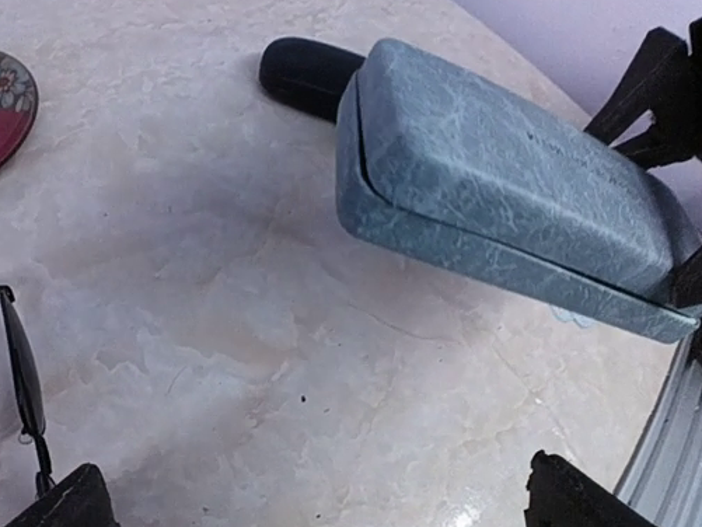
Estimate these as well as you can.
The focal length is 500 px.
Distance from camera to the black oval case near 306,73 minus distance to point 275,473: what is it, in millimetres? A rough figure will do.
Answer: 133 millimeters.
Between the blue-grey case near 509,192 and point 146,111, which is nearer the lens?
Answer: The blue-grey case near 509,192.
camera distance: point 533,513 less than point 589,311? Yes or no?
Answer: Yes.
What depth would a depth sensor at the camera report for point 643,23, in millimetres? A rough figure will do.
Answer: 531 millimeters.
distance from the black oval case near 306,73 to the blue-grey case near 509,192, in millimetres? A rough figure will do.
Answer: 259 millimeters.
Point 70,145 further away than point 297,178? Yes or no?
Answer: No.
